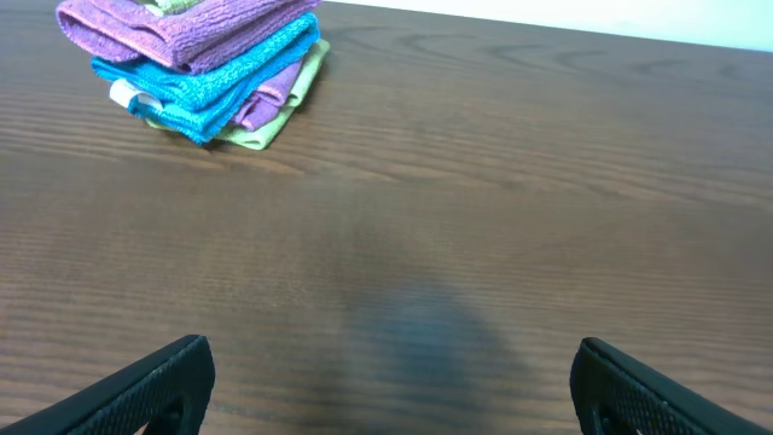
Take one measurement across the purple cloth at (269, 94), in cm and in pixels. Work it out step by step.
Physical size ≈ 2.2 cm
Endpoints: (258, 86), (282, 104)
Size in pixels = √((282 − 258)² + (104 − 86)²) = 30 px
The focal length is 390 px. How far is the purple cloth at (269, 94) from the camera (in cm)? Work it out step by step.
Depth = focal length × physical size / size in pixels = 390 × 2.2 / 30 = 28.6 cm
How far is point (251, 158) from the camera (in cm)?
31.0
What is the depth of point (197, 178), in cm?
29.0
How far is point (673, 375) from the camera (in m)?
0.23
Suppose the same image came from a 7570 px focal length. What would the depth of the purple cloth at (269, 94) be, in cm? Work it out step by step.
Depth = focal length × physical size / size in pixels = 7570 × 2.2 / 30 = 555.1 cm
